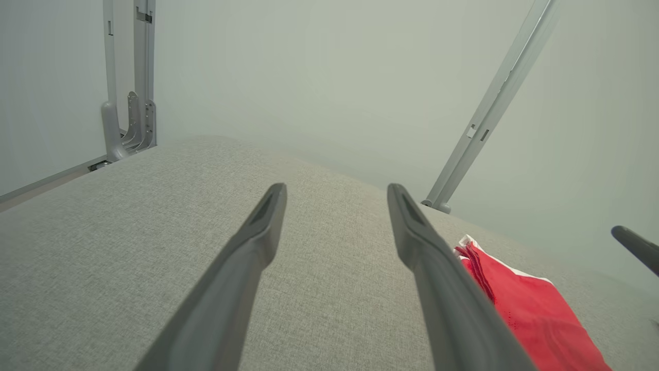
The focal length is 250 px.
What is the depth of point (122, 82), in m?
0.77
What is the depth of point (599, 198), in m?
0.71
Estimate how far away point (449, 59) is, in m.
0.64
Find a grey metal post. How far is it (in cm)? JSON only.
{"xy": [541, 19], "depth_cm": 57.5}
